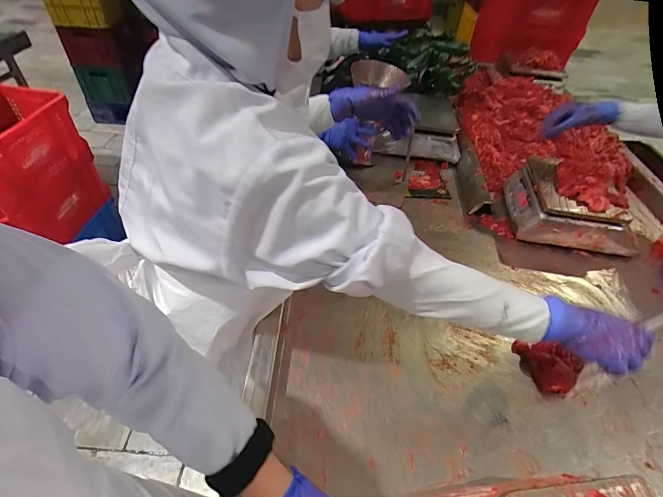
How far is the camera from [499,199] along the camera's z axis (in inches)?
38.11

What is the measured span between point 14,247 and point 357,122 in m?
0.798

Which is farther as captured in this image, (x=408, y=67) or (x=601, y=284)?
(x=408, y=67)

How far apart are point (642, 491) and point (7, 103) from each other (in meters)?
2.226

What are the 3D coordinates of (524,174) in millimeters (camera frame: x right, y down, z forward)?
(492, -190, 910)

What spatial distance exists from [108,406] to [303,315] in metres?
0.334

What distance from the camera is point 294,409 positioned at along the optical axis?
53.2 centimetres

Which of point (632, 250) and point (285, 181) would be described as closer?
point (285, 181)

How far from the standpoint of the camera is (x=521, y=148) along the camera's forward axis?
3.447ft

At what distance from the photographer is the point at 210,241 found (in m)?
0.414

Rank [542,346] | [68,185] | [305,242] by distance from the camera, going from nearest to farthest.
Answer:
[305,242], [542,346], [68,185]

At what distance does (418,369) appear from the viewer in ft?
1.986

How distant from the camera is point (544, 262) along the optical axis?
0.817 meters

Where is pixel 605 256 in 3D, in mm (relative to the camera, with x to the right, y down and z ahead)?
(638, 18, 832)

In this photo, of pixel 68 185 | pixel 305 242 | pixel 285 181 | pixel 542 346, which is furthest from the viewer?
pixel 68 185

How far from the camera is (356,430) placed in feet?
1.725

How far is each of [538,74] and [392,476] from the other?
1404mm

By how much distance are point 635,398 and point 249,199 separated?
0.716m

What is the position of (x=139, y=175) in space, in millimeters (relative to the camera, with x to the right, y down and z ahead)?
(-260, -99, 482)

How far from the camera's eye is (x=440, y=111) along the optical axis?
1.173 m

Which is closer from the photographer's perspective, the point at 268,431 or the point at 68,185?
the point at 268,431

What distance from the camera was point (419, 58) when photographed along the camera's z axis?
109.1 cm

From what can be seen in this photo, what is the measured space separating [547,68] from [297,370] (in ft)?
4.810
